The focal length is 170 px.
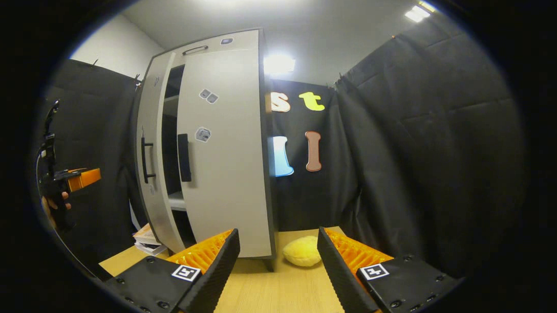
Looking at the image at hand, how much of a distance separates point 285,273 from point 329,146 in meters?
1.032

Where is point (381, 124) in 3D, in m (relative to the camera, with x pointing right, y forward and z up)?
(0.657, 0.879, 0.241)

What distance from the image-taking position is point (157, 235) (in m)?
0.434

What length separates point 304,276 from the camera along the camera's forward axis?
493 millimetres

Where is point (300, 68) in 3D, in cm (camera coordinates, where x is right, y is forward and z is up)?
(23.0, 143.6, 102.7)

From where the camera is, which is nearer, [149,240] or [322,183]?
[149,240]

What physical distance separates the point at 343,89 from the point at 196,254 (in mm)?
1559

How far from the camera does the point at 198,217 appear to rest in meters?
0.430

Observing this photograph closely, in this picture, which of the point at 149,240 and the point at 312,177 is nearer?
the point at 149,240

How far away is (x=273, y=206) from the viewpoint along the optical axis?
1.544ft

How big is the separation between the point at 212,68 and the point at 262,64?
16.1cm

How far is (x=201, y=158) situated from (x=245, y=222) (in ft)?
0.833

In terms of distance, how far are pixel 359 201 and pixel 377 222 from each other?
0.276m

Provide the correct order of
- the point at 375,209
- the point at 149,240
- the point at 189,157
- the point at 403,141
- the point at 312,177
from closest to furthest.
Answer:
the point at 189,157 < the point at 149,240 < the point at 403,141 < the point at 375,209 < the point at 312,177

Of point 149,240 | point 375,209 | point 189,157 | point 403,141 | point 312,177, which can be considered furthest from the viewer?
point 312,177

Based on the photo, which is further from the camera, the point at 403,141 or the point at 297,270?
the point at 403,141

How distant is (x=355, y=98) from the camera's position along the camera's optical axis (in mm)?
1123

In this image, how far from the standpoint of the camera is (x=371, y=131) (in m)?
0.980

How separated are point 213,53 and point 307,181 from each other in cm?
100.0

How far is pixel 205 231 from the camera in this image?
436mm

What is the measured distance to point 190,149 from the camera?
16.25 inches

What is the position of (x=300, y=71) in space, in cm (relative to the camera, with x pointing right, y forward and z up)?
(22.2, 143.7, 98.0)

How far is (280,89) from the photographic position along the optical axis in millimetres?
1244
